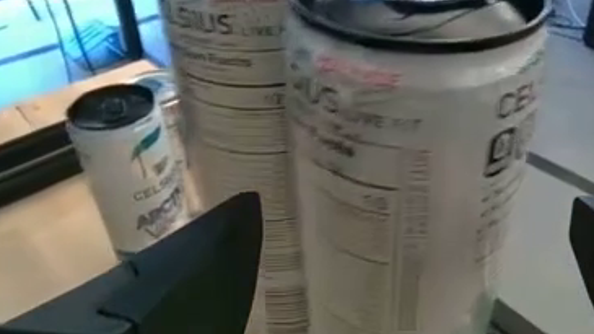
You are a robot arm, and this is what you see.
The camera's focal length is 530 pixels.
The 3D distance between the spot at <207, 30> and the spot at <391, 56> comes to six centimetres.
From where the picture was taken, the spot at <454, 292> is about twelve centimetres away.
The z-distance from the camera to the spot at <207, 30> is fourteen centimetres.
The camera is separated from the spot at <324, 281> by fourteen centimetres.
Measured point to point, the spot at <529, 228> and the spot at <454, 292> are one hundred sixty-seven centimetres apart.
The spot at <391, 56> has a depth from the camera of ten centimetres.
